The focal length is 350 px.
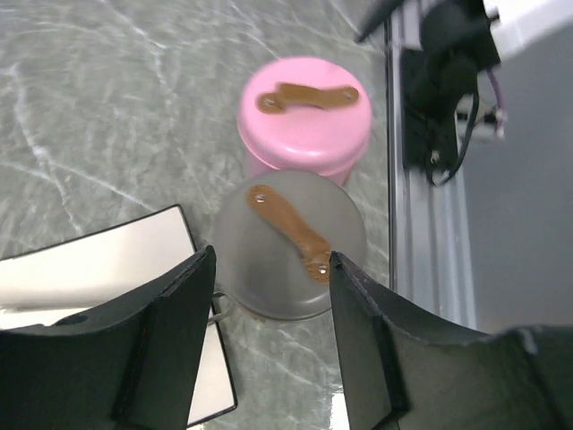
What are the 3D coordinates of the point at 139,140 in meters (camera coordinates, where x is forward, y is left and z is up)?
(0.440, 0.184, 0.097)

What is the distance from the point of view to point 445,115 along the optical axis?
1.478 ft

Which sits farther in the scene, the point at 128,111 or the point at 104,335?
the point at 128,111

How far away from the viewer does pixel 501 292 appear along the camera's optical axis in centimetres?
39.7

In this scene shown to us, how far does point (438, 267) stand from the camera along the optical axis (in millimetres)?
402

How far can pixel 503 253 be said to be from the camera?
0.414m

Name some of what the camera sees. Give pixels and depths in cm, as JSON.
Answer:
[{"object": "grey tin", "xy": [292, 241], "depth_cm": 22.8}, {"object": "white tray", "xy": [98, 269], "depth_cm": 36.8}, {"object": "pink tin", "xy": [304, 112], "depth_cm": 27.0}, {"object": "metal rail", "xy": [430, 225], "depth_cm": 42.0}]

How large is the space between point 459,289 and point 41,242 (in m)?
0.472

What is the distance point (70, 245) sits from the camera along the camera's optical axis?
0.372 m

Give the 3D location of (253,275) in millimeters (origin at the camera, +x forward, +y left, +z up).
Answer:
(224, 20, -37)

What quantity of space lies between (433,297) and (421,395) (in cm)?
36.8

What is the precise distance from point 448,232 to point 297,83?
0.874 feet

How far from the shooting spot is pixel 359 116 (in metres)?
0.274

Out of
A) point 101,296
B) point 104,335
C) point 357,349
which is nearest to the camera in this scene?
point 104,335

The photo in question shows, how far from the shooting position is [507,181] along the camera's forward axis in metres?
0.450

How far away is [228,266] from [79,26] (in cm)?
48.6

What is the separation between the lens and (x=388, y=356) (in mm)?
66

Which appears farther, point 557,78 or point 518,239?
point 557,78
